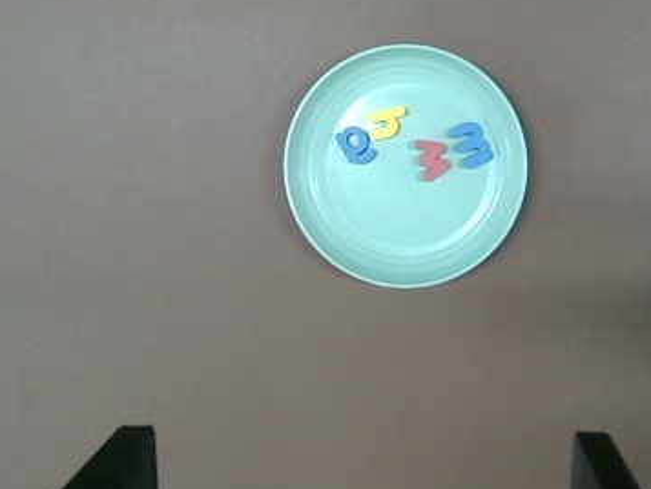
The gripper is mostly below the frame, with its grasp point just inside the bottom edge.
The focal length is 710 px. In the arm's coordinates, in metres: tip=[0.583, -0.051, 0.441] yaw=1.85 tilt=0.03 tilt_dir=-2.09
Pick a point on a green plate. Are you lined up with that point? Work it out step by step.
Green plate: at (402, 214)
Spot straight below the gripper: (409, 237)
Error right in the image ≈ -0.006 m
Error up in the image ≈ 0.020 m
Image right, in the arm's axes = (cos(yaw), sin(yaw)) = (cos(1.85), sin(1.85)) = (-0.276, 0.961)
Image up, in the arm's axes = (-sin(yaw), cos(yaw)) = (-0.961, -0.276)
Move = error right × image right + error up × image up = -0.006 × (-0.276, 0.961) + 0.020 × (-0.961, -0.276) = (-0.018, -0.011) m
Goal = tip + move = (0.583, -0.051) + (-0.018, -0.011) = (0.565, -0.062) m
Length of the move = √((-0.018)² + (-0.011)²) = 0.021 m
Lined up (within 0.02 m)? 0.021 ≥ 0.02, so no
